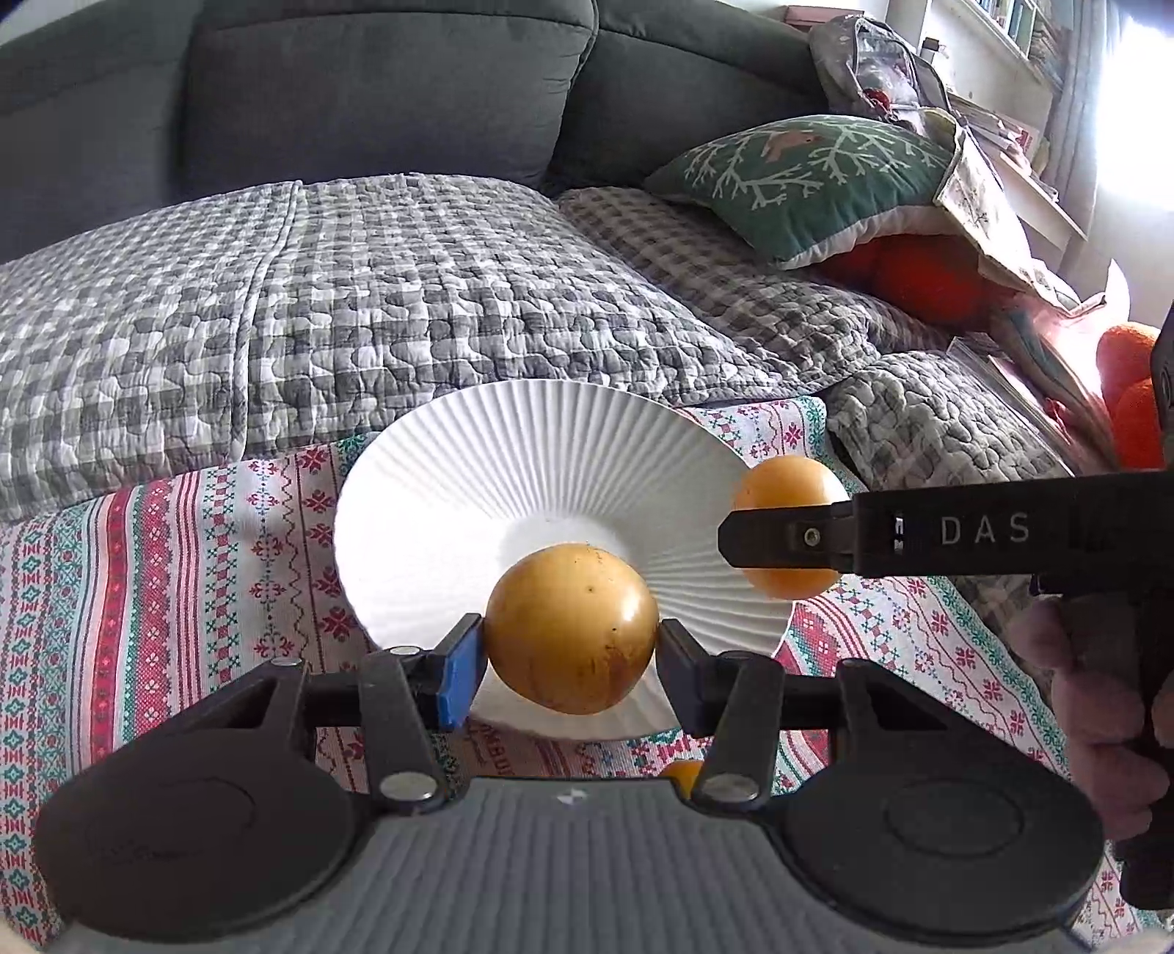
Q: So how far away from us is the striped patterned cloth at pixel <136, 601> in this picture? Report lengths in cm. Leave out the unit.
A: 20.5
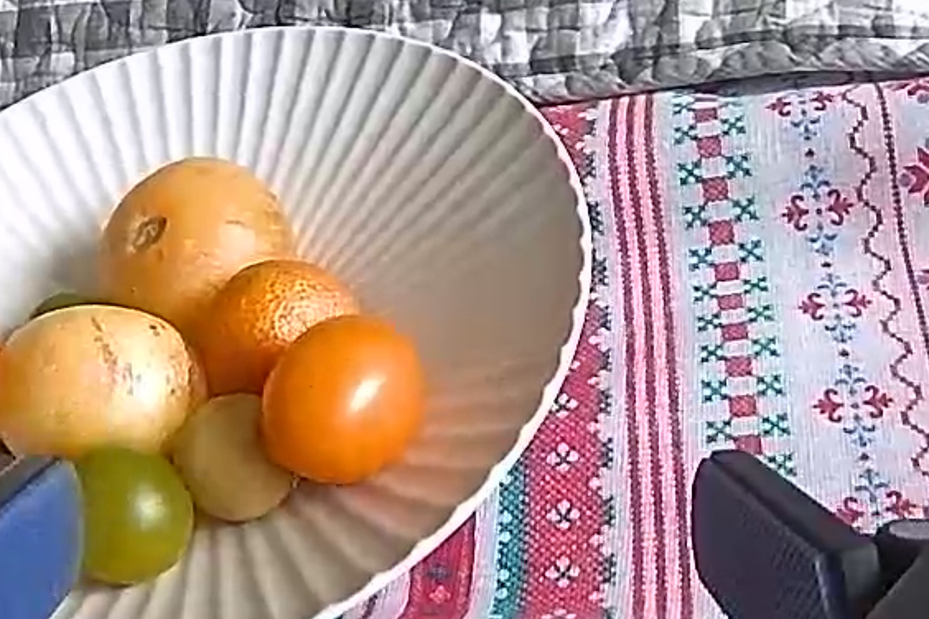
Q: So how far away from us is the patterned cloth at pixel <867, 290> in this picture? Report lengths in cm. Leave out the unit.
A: 28.1
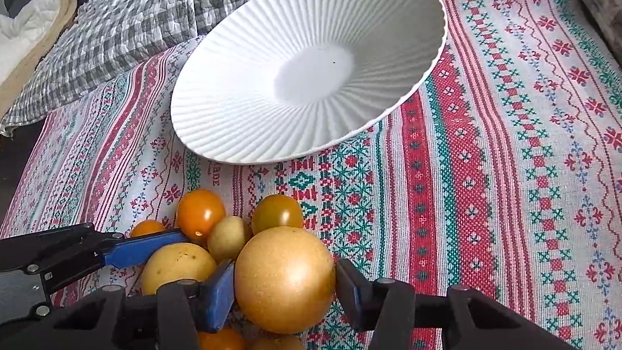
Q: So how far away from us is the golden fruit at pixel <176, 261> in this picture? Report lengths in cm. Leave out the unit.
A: 18.1
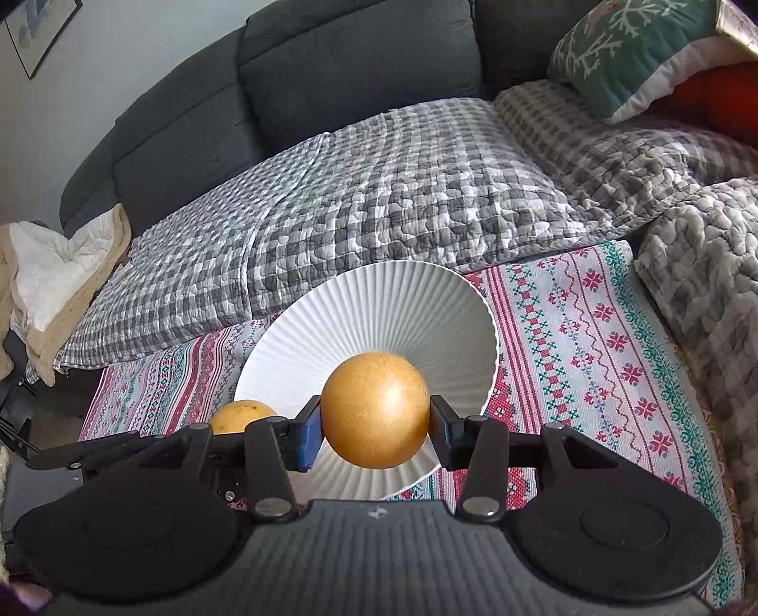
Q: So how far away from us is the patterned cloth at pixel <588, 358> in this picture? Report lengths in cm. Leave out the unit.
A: 21.3
